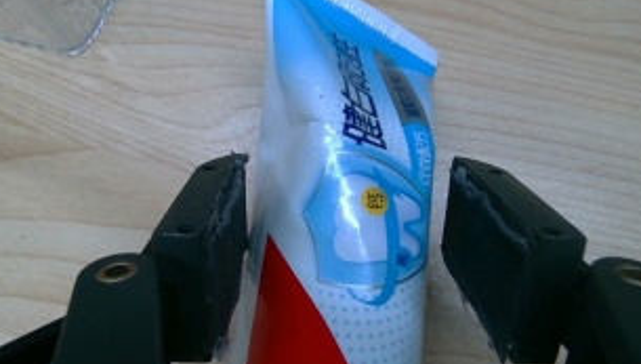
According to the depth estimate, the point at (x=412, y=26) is 146 millimeters from the camera.
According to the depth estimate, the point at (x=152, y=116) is 137 millimeters from the camera.
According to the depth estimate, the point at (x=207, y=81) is 141 millimeters from the camera.
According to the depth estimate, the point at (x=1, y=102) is 140 millimeters from the camera.
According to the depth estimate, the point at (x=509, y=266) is 77 millimeters from the camera.
